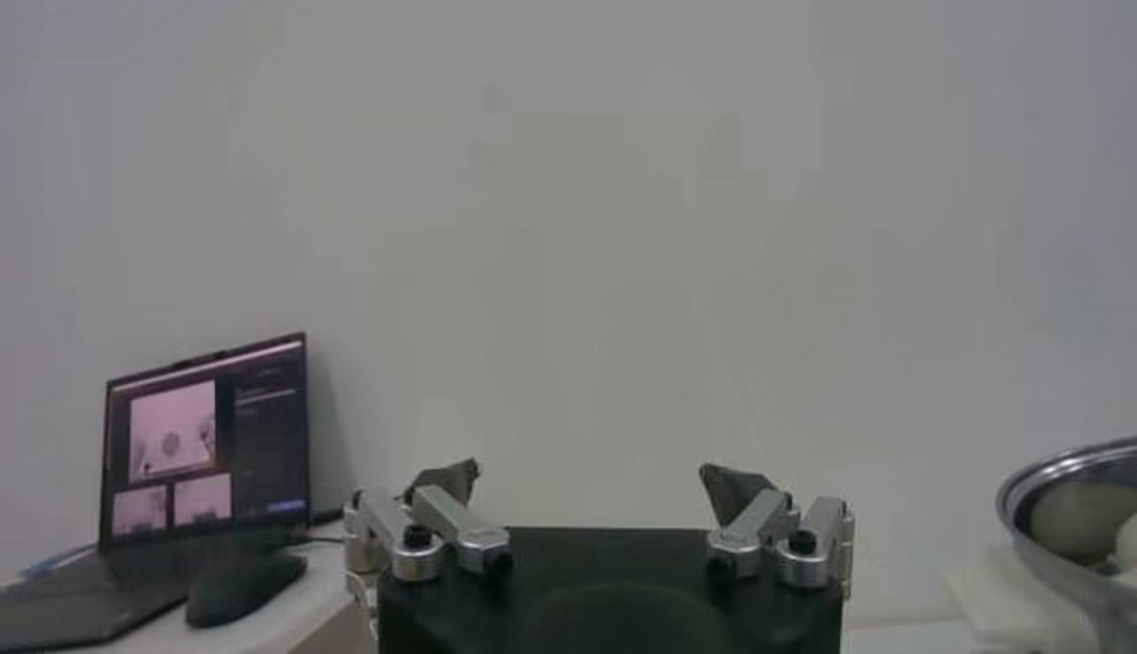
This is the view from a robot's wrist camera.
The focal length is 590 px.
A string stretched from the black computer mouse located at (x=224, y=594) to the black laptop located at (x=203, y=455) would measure 37 cm.
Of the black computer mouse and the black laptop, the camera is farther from the black laptop.
